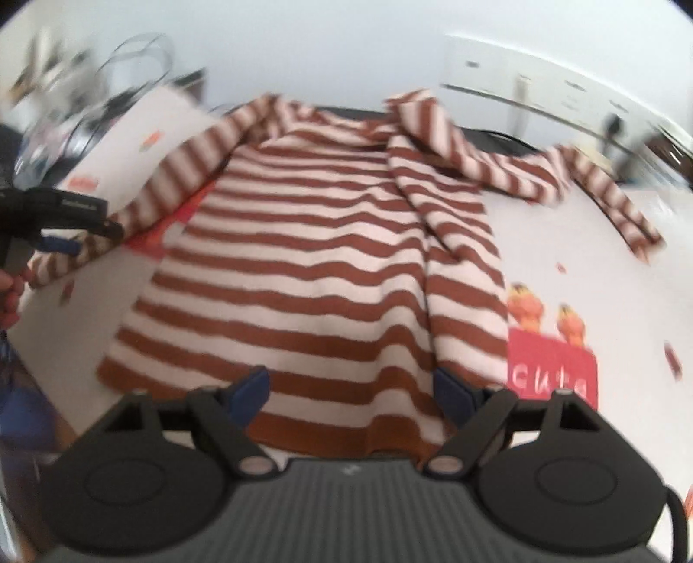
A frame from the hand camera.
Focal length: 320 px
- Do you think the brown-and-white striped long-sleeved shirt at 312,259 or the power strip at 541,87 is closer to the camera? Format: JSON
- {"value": "brown-and-white striped long-sleeved shirt"}
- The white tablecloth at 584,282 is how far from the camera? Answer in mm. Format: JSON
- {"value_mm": 232}
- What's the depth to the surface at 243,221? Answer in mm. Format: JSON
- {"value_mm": 270}
